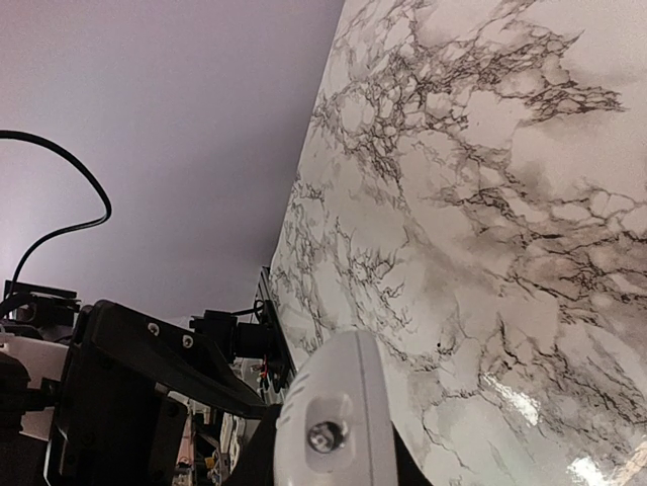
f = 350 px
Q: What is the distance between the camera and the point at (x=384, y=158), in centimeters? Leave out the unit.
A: 33.7
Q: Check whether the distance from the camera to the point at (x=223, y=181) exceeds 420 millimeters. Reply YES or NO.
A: YES
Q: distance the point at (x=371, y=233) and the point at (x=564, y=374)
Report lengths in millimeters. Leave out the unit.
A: 231
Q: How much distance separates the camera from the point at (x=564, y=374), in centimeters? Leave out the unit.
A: 13.1
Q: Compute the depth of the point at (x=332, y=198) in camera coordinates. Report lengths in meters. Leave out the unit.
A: 0.454
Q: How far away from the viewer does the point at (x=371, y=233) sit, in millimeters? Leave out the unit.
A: 340
